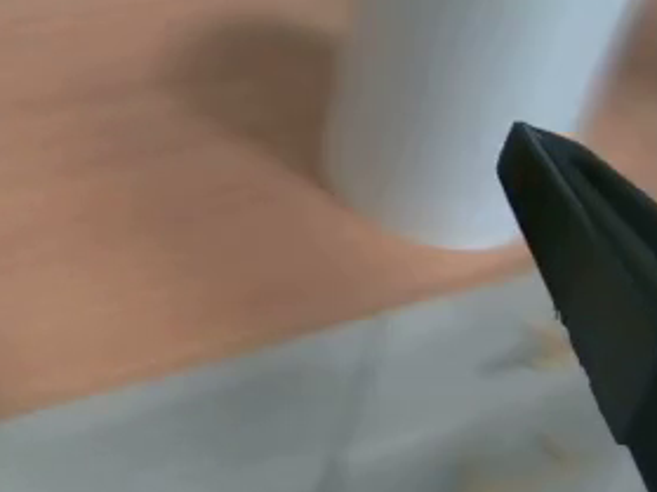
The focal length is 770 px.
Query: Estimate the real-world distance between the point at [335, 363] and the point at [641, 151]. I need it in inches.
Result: About 11.2 in.
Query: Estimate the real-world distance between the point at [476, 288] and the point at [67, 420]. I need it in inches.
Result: About 10.4 in.
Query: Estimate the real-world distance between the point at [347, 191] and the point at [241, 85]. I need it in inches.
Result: About 5.8 in.
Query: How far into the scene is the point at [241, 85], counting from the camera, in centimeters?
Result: About 60.8 cm.
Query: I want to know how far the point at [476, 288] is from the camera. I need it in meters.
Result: About 0.512 m.
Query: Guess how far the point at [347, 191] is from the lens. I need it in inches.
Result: About 20.6 in.
